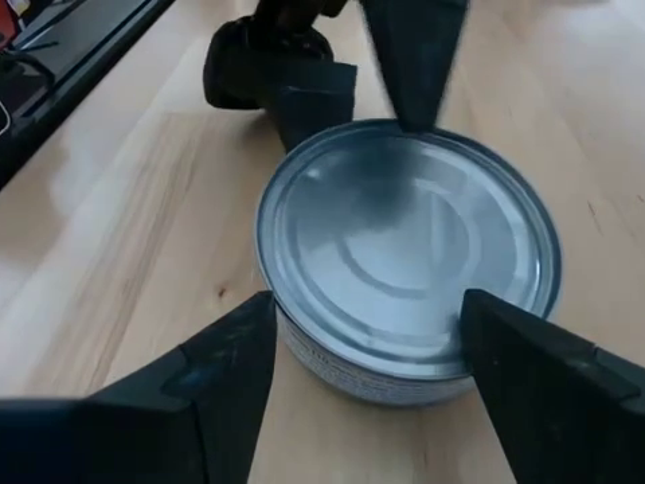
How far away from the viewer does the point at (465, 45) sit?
10 inches or so.
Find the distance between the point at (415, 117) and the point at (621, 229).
Roughly 3 inches in a straight line.
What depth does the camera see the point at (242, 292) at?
Close to 6 inches.
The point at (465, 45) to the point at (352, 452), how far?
I'd say 9 inches.
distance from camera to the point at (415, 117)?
Somewhere near 5 inches.
